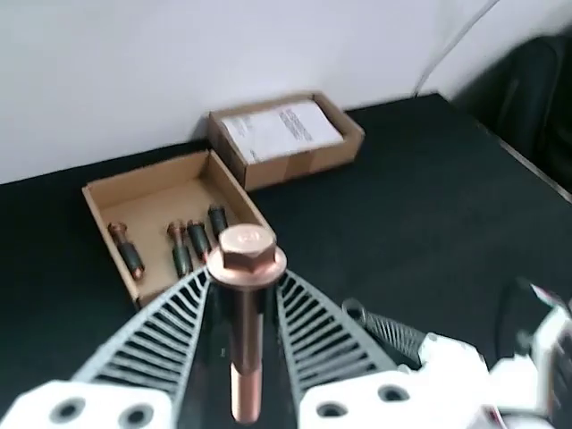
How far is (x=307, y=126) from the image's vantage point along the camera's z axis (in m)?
0.558

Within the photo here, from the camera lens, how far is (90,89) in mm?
430

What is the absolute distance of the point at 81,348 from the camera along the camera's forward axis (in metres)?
0.349

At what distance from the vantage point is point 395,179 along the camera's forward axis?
595mm

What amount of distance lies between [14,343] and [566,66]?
961 mm

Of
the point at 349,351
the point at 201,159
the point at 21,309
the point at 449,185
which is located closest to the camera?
the point at 349,351

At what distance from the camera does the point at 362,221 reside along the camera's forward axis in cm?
52.7

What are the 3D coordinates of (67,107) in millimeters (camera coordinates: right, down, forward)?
(-222, -107, 431)

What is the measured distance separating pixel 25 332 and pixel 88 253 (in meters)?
0.094

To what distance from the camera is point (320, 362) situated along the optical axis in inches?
3.42

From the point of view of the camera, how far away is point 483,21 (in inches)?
28.79

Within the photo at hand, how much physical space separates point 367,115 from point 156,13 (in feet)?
1.287

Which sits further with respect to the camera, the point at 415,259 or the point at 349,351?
the point at 415,259

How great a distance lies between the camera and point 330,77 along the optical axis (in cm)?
62.4

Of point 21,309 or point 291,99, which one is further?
point 291,99

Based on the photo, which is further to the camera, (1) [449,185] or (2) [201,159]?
(1) [449,185]

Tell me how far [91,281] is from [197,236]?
10.9 centimetres

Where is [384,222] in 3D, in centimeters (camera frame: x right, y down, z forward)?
(14.1, 1.8, 53.5)

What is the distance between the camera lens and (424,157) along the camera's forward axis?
645 millimetres

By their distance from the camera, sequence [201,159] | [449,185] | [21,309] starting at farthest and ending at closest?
[449,185] > [201,159] > [21,309]

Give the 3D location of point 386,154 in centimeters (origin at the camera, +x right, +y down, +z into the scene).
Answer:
(16.8, -8.4, 62.9)

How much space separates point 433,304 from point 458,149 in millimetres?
320

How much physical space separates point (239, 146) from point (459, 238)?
1.045 feet
